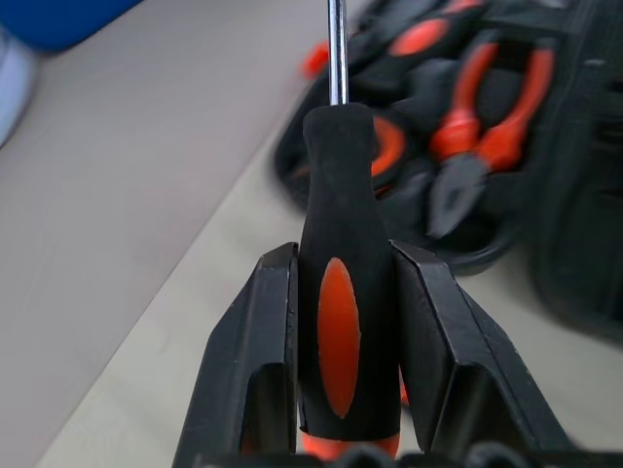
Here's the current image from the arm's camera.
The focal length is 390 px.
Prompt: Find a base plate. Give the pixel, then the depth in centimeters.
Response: I can't find the base plate in this picture.

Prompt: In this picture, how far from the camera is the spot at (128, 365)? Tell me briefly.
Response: The spot at (128, 365) sits about 21.7 cm away.

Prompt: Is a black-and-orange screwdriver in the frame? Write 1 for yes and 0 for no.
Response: 1

